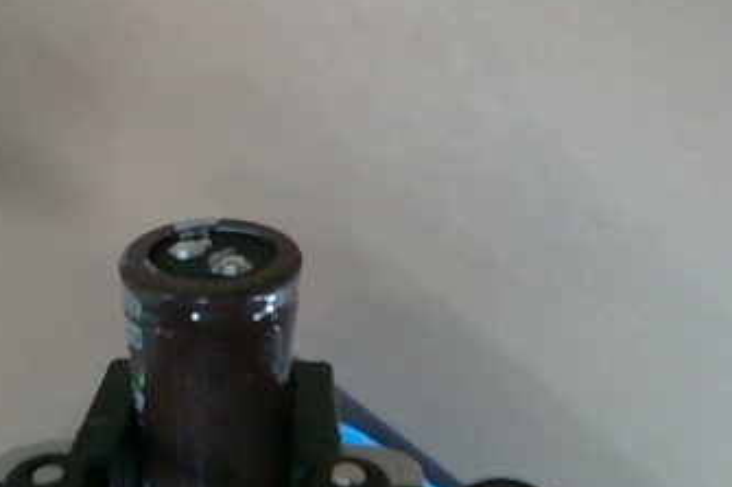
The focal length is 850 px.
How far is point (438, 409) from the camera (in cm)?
29.2
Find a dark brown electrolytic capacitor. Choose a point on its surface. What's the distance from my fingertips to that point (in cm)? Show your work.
Where the fingertips would meet: at (218, 440), depth ≈ 16.4 cm
Dark brown electrolytic capacitor: at (208, 284), depth ≈ 13.7 cm
Forward = object depth - fingertip depth = 13.7 - 16.4 = -2.7 cm
Right of the fingertips ≈ 0.0 cm
Down from the fingertips ≈ -3.6 cm
Straight-line distance = √(forward² + right² + down²) = √((-2.7)² + 0.0² + (-3.6)²) = 4.5 cm
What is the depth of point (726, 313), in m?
0.297
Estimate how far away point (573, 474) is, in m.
0.308
